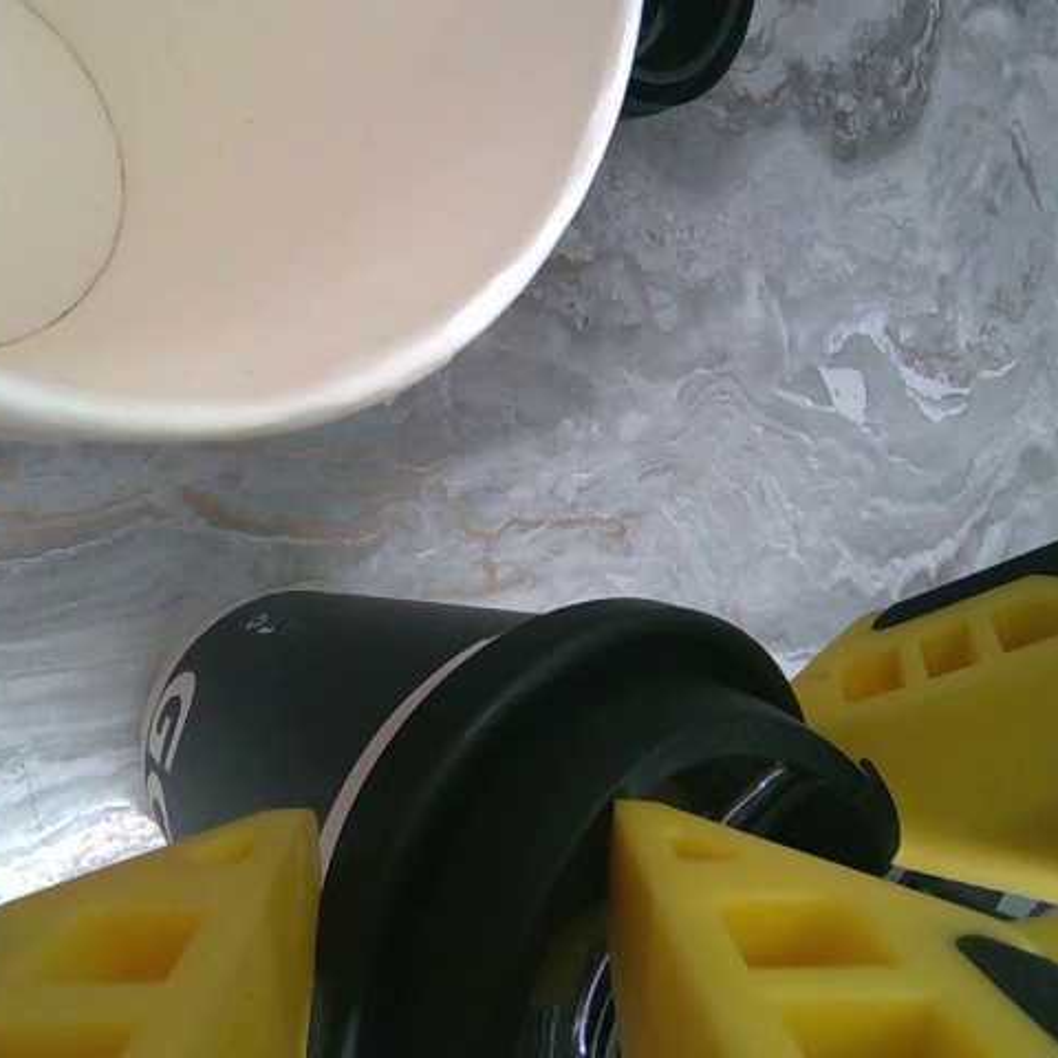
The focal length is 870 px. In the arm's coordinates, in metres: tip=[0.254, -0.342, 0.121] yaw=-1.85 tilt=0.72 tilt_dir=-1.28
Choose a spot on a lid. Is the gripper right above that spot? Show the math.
Lid: at (519, 772)
Going straight down, the gripper lands at: (452, 855)
Offset right in the image: about 0.008 m
Offset up in the image: about 0.009 m
Image right, in the arm's axes = (cos(yaw), sin(yaw)) = (cos(-1.85), sin(-1.85)) = (-0.276, -0.961)
Image up, in the arm's axes = (-sin(yaw), cos(yaw)) = (0.961, -0.276)
Move = offset right * image right + offset up * image up = 0.008 * (-0.276, -0.961) + 0.009 * (0.961, -0.276) = (0.006, -0.010) m
Goal = tip + move = (0.254, -0.342) + (0.006, -0.010) = (0.260, -0.352) m
Length of the move = sqrt(0.006^2 + (-0.010)^2) = 0.012 m
Lined up (within 0.02 m)? 0.012 < 0.02, so yes
